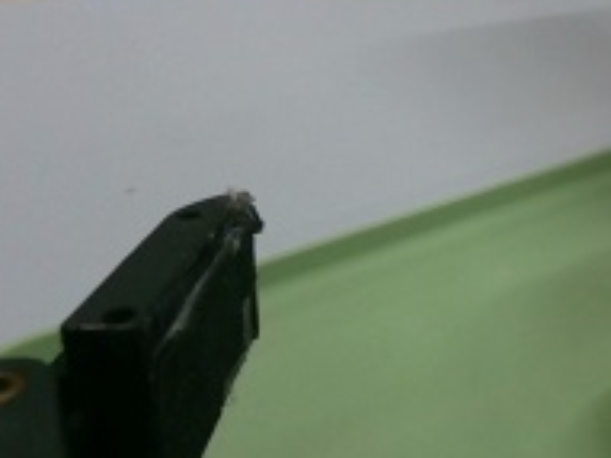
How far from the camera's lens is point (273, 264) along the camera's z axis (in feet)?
0.87

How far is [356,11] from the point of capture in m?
0.43

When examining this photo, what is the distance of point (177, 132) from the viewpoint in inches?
12.88

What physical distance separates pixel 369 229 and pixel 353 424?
3.14 inches

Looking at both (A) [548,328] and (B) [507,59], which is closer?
(A) [548,328]

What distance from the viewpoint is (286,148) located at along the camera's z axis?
326 mm

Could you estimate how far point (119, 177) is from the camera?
30.3 cm

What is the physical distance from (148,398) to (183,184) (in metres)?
0.24

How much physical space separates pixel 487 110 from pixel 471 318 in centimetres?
14.8

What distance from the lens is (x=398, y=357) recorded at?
248mm

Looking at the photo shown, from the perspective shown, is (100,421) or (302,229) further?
(302,229)

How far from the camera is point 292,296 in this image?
0.866 feet

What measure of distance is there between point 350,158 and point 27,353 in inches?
6.22

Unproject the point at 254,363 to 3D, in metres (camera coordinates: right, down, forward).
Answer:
(-0.016, 0.045, 0.244)

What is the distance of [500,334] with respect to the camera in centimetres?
25.7

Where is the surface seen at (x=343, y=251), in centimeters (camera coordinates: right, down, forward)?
(1.6, 0.9, 27.5)

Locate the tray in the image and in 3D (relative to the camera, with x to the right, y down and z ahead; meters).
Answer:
(436, 366), at (0.047, 0.049, 0.246)

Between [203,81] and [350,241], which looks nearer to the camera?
[350,241]
